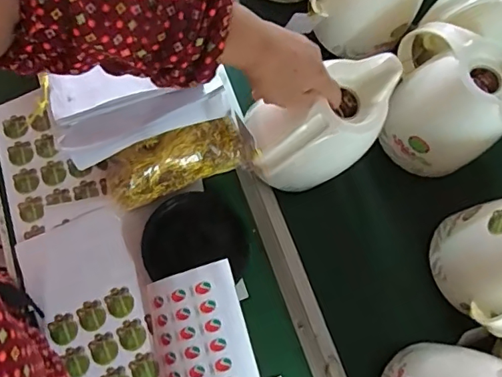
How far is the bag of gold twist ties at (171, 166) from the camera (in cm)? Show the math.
Endpoints: (108, 190), (250, 132)
Real size ≈ 20.1 cm
Size in pixels = √((250 − 108)² + (190 − 132)²) = 153 px
Focal length ≈ 490 px
Distance = focal length × real size ÷ size in pixels = 490 × 20.1 ÷ 153 = 64.4 cm
